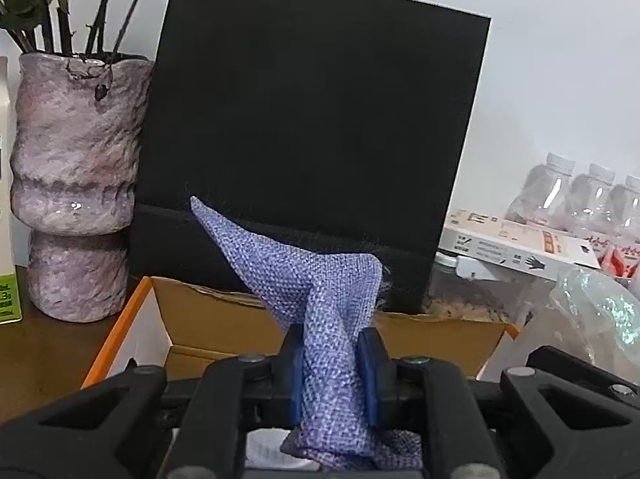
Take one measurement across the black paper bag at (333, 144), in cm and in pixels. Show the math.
Real span ≈ 24.6 cm
Edge pixels: (148, 111), (456, 167)
Span in the image = √((456 − 148)² + (167 − 111)²) = 313 px
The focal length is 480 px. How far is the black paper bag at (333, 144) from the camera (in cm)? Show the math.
Distance = focal length × real span / span in the image = 480 × 24.6 / 313 = 37.7 cm
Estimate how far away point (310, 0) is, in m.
0.339
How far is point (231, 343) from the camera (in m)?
0.396
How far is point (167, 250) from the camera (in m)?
0.380
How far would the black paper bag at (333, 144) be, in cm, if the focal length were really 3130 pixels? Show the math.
Distance = focal length × real span / span in the image = 3130 × 24.6 / 313 = 246.0 cm
